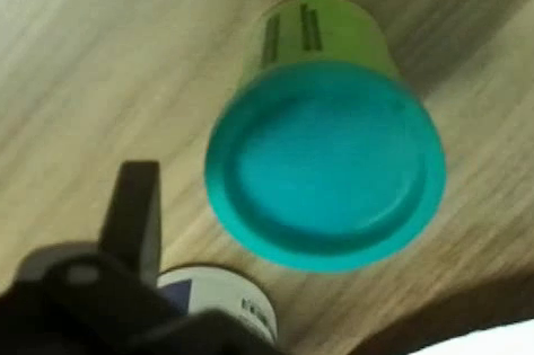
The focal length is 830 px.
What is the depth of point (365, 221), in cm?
18.3
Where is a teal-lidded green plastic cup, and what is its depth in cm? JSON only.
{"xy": [322, 158], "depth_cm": 17.4}
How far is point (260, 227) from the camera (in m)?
0.183
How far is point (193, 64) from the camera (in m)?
0.226
